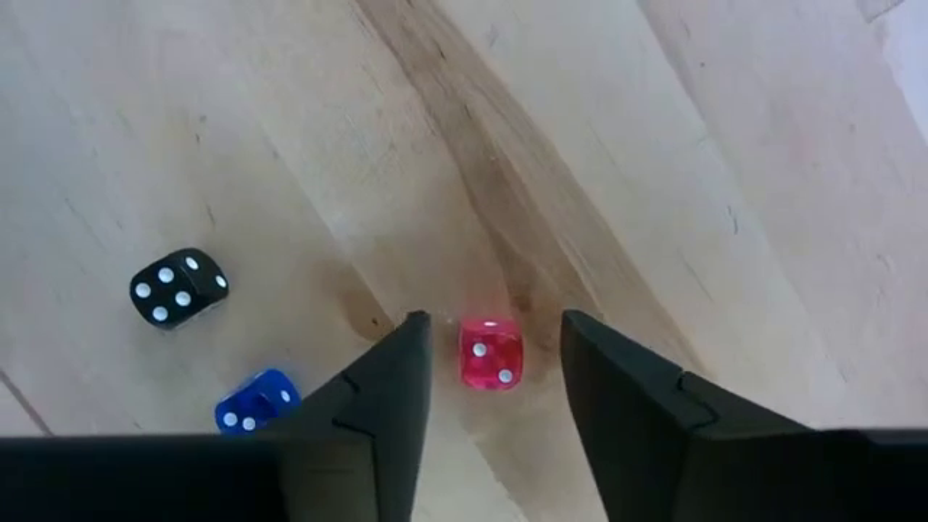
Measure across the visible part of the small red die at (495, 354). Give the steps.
Real span ≈ 1.4 cm
Edge pixels: (460, 354), (524, 354)
Apparent span = 524 − 460 = 64 px
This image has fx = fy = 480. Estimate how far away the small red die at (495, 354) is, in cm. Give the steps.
Depth = focal length × real span ÷ apparent span = 480 × 1.4 ÷ 64 = 10.5 cm
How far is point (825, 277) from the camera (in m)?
0.117
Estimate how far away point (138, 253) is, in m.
0.111
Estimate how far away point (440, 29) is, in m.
0.108
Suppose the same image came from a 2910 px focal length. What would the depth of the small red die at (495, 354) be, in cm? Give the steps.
Depth = focal length × real span ÷ apparent span = 2910 × 1.4 ÷ 64 = 63.7 cm
